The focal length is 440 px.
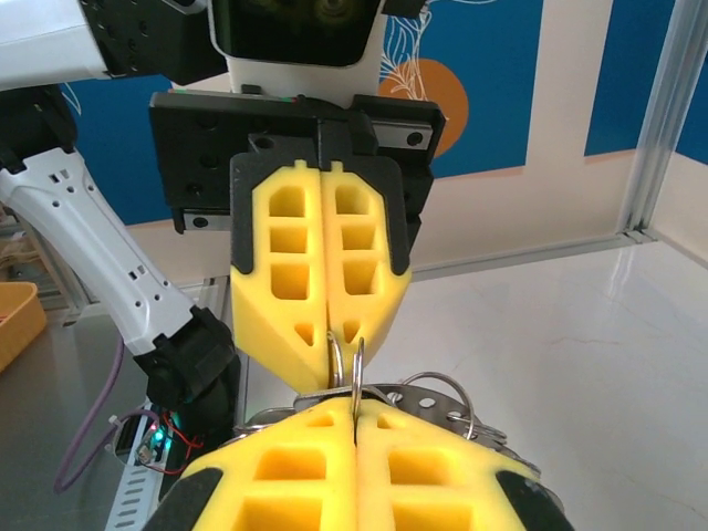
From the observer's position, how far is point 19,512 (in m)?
0.438

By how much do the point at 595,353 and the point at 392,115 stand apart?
0.509 metres

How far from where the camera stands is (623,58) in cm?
67.0

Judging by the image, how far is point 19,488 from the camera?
0.460 metres

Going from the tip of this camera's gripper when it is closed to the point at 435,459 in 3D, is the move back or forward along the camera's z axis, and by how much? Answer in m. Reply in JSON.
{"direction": "back", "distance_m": 0.022}

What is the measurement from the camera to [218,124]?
135 mm

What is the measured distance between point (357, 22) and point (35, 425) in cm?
62.2

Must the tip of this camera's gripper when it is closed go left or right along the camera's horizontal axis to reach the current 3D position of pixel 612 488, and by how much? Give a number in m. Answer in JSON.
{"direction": "right", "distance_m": 0.243}

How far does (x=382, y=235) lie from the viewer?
12.6 centimetres

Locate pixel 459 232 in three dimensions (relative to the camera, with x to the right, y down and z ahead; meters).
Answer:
(0.197, -0.060, 0.797)

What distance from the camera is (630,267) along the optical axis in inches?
27.05

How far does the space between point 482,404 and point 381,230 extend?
0.431 meters

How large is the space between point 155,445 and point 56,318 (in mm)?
374

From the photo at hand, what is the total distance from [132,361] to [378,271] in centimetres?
60.2

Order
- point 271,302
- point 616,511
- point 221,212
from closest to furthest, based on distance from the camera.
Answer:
1. point 271,302
2. point 221,212
3. point 616,511

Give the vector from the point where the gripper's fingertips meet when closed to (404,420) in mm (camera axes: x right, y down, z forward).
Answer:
(8, -5, -14)

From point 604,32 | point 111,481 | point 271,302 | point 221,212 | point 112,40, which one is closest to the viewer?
point 271,302

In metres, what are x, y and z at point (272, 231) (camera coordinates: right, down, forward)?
(-0.022, -0.009, 0.119)

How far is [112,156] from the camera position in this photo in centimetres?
63.8

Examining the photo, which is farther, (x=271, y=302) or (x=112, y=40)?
(x=112, y=40)

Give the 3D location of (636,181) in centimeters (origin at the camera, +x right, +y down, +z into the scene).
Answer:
(51.9, -15.2, 78.5)

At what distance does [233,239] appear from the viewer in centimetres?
11.5

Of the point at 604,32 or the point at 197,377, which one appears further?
the point at 604,32

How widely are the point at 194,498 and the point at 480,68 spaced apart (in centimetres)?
70.4

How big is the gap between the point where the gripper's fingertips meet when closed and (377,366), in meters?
0.480

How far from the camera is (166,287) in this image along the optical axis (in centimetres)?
42.1
